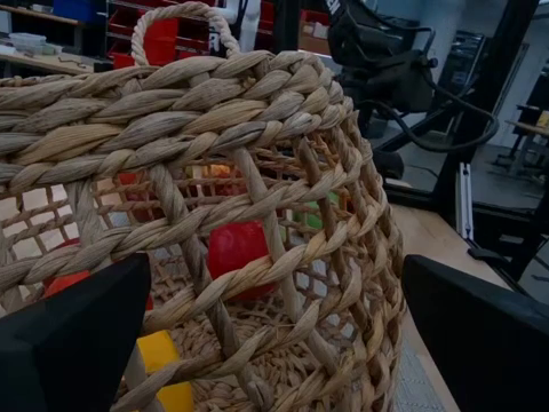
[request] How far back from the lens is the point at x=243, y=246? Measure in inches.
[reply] 13.1 in
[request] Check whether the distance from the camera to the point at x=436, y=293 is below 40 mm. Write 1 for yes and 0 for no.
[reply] 0
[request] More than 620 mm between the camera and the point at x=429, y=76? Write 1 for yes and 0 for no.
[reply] 0
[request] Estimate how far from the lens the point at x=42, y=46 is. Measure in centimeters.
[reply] 292.8 cm
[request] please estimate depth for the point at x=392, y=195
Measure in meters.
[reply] 0.813 m
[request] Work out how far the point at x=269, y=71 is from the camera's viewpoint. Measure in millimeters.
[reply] 129 mm
